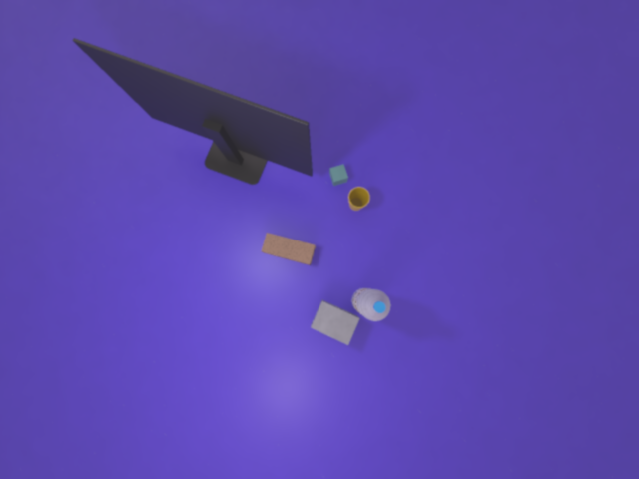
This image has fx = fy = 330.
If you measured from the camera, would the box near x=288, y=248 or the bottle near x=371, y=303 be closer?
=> bottle
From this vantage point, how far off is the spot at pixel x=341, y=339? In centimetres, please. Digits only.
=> 104.6
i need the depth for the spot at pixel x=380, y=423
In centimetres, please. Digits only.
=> 110.5
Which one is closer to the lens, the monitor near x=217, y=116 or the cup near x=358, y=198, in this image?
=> monitor
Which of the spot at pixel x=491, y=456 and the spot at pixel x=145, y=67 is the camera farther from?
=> spot at pixel x=491, y=456
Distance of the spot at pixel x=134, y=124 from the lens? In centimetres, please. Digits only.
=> 124.8
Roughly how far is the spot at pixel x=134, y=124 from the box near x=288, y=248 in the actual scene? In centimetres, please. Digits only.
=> 77.9
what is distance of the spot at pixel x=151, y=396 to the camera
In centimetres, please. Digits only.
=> 111.9
